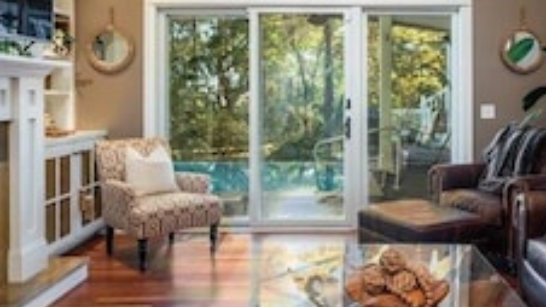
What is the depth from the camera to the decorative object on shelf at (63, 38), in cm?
483.8
